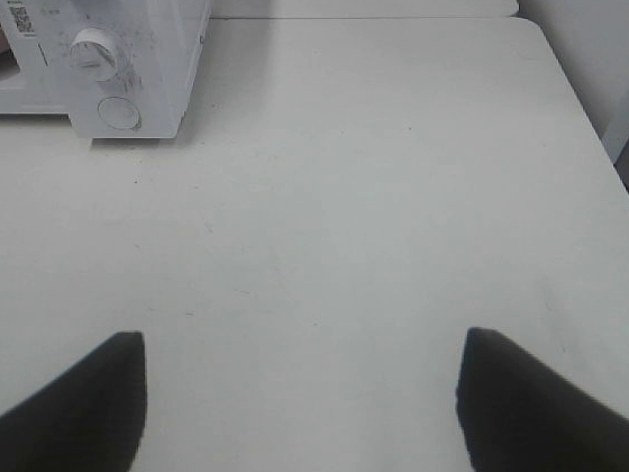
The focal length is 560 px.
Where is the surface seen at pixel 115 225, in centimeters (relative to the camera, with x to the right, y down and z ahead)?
(-16.8, -0.9, 47.1)

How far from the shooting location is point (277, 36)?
66.1cm

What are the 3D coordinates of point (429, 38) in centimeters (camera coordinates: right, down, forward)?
(13.5, -23.1, 65.9)

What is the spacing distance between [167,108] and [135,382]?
418 mm

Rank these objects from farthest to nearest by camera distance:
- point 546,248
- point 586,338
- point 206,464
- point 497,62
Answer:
point 497,62
point 546,248
point 586,338
point 206,464

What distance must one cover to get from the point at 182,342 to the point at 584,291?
30.0 cm

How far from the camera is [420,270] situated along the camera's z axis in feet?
1.445

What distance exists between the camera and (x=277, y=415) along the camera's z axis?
1.199 ft

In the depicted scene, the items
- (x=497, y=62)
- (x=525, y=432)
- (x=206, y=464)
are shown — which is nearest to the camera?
(x=525, y=432)

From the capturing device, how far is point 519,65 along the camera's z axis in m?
0.625

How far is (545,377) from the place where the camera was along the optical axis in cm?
9.7

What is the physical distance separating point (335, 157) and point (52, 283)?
26.4 centimetres

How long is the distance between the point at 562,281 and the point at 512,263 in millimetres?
37

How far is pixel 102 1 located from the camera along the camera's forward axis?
41.5cm

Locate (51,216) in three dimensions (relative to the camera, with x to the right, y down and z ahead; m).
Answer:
(-0.225, -0.017, 0.478)

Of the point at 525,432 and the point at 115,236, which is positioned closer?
the point at 525,432

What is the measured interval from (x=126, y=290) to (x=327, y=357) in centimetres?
16.3

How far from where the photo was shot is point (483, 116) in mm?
567

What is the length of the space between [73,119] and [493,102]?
16.12 inches

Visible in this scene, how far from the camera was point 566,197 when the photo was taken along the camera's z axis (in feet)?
1.622

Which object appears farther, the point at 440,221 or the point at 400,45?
the point at 400,45

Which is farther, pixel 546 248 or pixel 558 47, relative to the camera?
pixel 558 47

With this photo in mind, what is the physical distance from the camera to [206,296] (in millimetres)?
425
